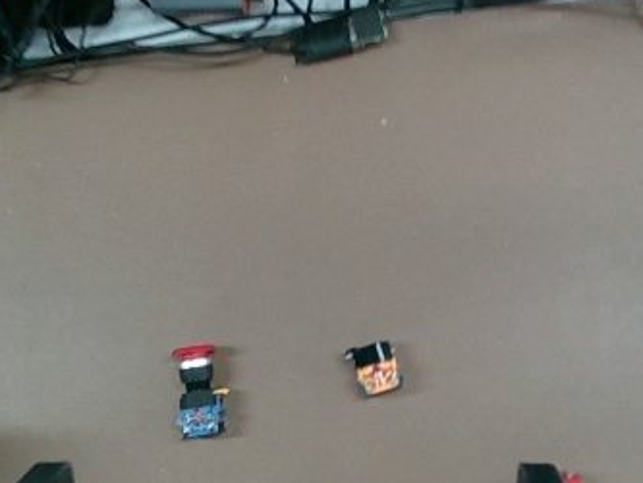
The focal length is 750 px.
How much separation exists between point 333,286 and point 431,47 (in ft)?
0.80

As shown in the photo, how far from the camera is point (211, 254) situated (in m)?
0.70

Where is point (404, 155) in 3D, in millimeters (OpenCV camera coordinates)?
(77, -79, 687)

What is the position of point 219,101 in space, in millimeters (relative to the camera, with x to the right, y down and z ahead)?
(-98, -136, 728)

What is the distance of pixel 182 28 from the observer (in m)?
0.74

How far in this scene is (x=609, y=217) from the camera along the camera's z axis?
2.119 feet

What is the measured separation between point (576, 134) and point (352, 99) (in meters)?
0.21

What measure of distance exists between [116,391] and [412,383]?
268 millimetres

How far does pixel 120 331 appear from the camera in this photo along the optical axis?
0.70 m

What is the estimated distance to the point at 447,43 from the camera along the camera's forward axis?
0.70 m

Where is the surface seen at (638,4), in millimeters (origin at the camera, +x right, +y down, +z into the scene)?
(295, -220, 677)

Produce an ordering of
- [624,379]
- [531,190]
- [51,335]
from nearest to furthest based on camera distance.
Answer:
[624,379], [531,190], [51,335]

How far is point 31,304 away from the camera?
0.72 m

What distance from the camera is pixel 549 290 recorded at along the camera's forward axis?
2.108ft

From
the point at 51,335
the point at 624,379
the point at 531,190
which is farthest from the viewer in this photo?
the point at 51,335

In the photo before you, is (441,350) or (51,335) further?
(51,335)

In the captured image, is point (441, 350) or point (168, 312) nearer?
point (441, 350)

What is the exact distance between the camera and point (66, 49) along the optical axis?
0.76 m

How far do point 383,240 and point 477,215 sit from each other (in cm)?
8.8

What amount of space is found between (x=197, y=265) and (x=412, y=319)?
0.669 ft

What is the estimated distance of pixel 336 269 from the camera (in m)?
0.68

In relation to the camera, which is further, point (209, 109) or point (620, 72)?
point (209, 109)

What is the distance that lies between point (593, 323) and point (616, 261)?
0.190 ft
